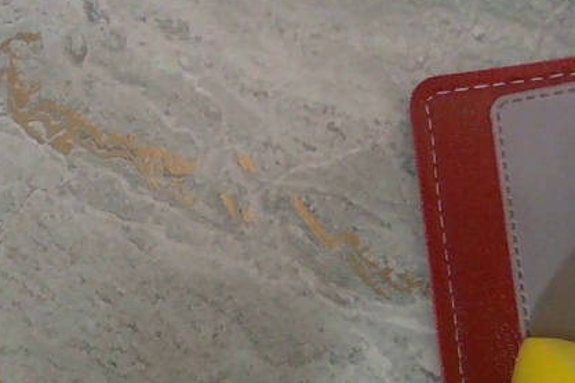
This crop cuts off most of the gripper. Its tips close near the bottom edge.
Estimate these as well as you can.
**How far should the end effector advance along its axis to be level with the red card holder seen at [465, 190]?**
1.9 cm.

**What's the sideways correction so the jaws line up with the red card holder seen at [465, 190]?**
Right: 3.9 cm.

